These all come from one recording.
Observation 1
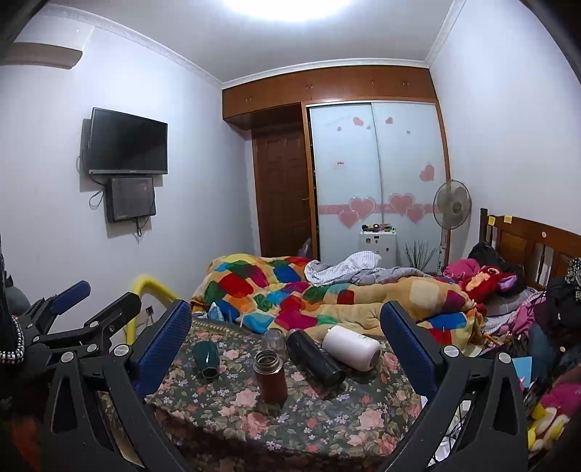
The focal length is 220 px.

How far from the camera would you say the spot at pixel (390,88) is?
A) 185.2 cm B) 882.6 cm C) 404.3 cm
A
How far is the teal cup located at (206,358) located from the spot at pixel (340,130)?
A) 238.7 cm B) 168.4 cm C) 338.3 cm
A
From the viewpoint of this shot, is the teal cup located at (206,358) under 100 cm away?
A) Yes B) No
A
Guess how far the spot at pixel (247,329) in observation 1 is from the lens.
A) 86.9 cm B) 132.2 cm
A
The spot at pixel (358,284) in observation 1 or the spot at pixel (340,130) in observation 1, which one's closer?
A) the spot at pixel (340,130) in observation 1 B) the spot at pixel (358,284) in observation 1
B
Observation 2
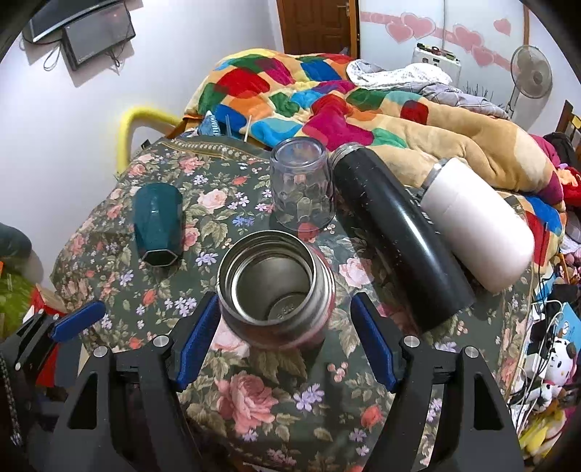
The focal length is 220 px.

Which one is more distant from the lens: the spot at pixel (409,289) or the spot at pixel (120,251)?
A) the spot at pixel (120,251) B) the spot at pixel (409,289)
A
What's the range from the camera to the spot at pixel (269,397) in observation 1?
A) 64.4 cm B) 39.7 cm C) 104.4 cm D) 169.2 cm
B
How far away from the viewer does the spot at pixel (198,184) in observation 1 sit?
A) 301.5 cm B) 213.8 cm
B
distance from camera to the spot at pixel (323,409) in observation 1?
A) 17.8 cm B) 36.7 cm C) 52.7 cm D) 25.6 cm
B
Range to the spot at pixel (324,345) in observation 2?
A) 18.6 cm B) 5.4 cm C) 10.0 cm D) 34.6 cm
A
